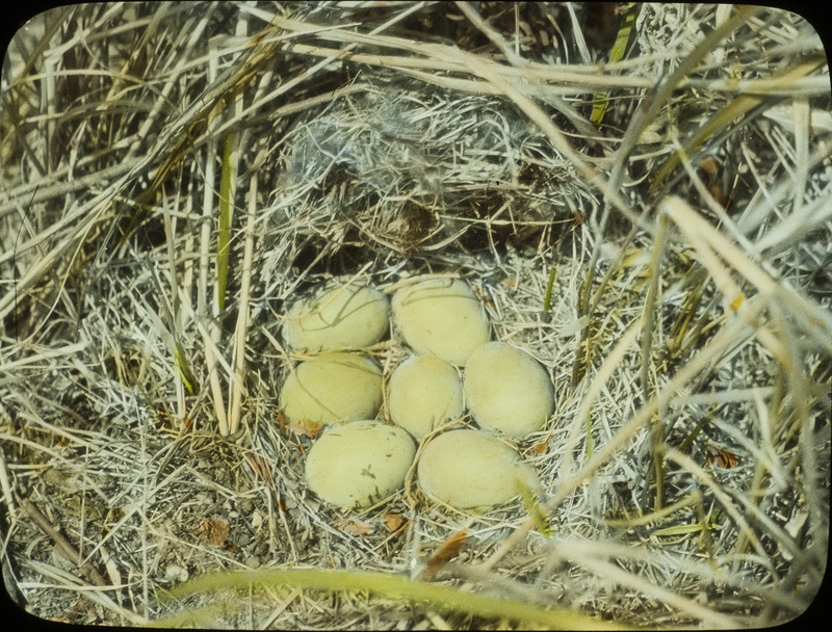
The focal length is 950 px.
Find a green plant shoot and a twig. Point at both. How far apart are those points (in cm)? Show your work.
Green plant shoot: at (225, 221), depth ≈ 47.4 cm
Twig: at (62, 544), depth ≈ 45.9 cm
Gap across the image ≈ 17.4 cm
Depth gap = 47.4 - 45.9 = 1.5 cm
Straight-line distance = √(gap across the image² + depth gap²) = √(17.4² + 1.5²) = 17.5 cm
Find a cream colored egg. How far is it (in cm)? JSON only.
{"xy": [472, 470], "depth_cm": 45.7}
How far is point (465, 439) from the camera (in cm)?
46.3
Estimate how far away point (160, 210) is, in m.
0.482
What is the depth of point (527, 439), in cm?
48.1
